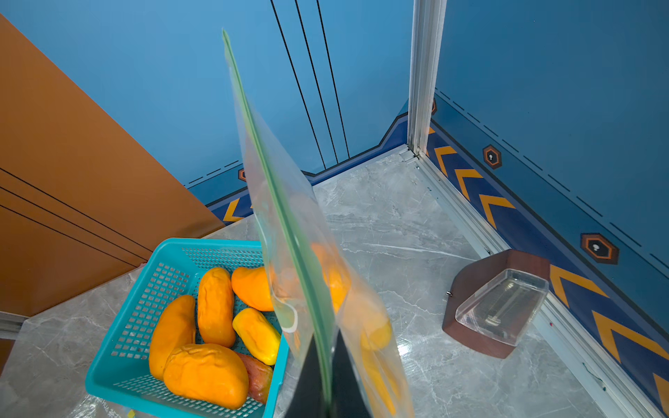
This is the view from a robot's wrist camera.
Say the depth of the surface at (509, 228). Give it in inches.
18.8

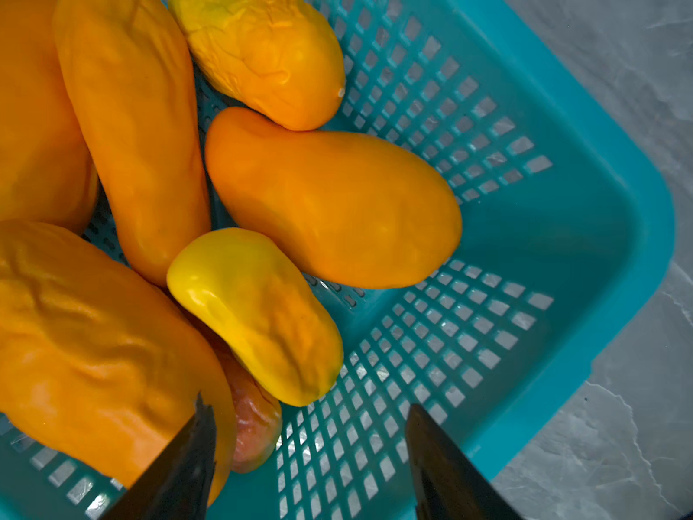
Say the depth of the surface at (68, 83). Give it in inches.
4.8

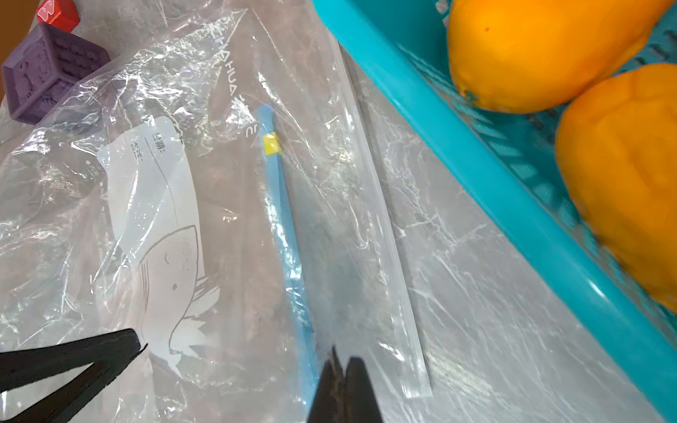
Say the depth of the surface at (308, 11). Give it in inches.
10.3

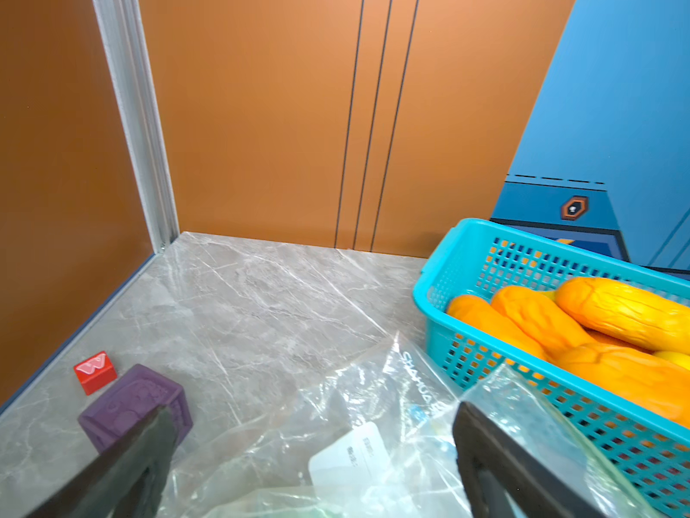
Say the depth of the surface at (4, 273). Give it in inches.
10.5

